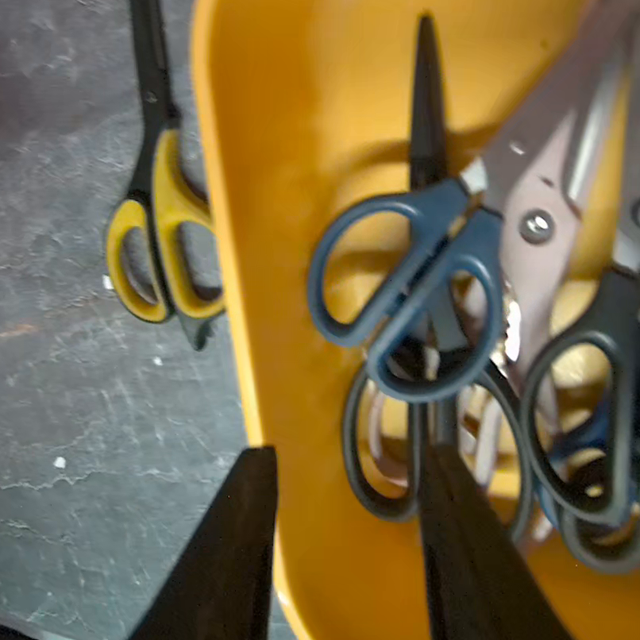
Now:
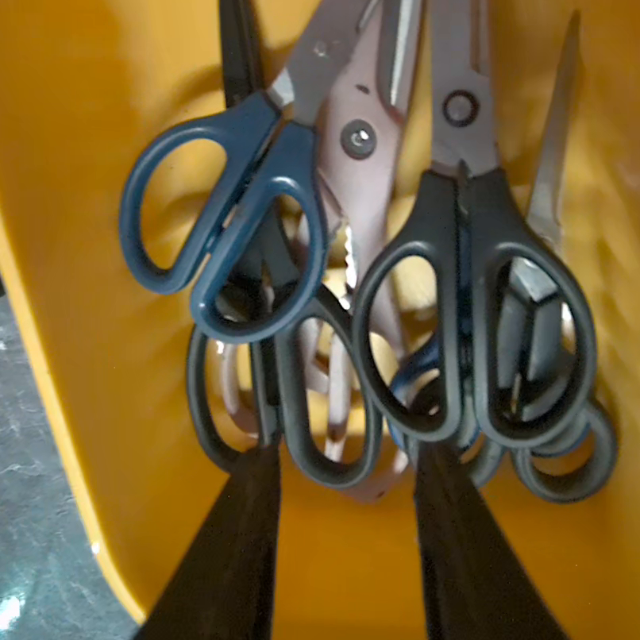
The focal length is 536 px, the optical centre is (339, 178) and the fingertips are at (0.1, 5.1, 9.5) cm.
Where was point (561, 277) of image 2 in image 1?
out of view
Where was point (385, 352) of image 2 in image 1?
[541, 427]
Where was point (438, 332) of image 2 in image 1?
[605, 418]
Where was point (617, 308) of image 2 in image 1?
out of view
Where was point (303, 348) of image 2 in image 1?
[457, 409]
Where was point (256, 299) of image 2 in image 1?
[419, 359]
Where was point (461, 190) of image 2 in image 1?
out of view
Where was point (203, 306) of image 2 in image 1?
[378, 362]
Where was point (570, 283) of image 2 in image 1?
out of view
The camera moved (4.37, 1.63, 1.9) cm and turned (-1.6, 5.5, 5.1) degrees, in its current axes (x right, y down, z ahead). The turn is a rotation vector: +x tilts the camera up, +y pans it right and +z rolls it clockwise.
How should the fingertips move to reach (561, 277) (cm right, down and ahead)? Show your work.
In image 1: out of view, so can't triangulate
Depth: about 14.7 cm
Right of the camera: about 6.1 cm
Down from the camera: about 2.5 cm
Offset = (right, down, depth) - fingertips = (6.1, 2.5, 14.7) - (0.1, 5.1, 9.5) = (6.0, -2.6, 5.2) cm
Between the fingers? no
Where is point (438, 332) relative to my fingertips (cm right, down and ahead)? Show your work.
In image 1: (605, 418)
Lens distortion: small
With the camera's turn undone = (605, 418) rotated by (1.6, -5.5, -5.1) degrees = (559, 370)
Parallax in x = 559 - 438 = 121 px
Pixels from centre = 559 - 339 = 220 px
Depth = (focal length * move right - pixels from centre * move ahead) / parallax = (536 * 4.37 - 220 * 1.9) / 121 = (2342.32 - 418) / 121 = 1924.32 / 121 = 15.9 cm
Right of the camera: about 2.9 cm
Down from the camera: about 4.3 cm
Offset = (right, down, depth) - fingertips = (2.9, 4.3, 15.9) - (0.1, 5.1, 9.5) = (2.8, -0.8, 6.4) cm
Between the fingers? no
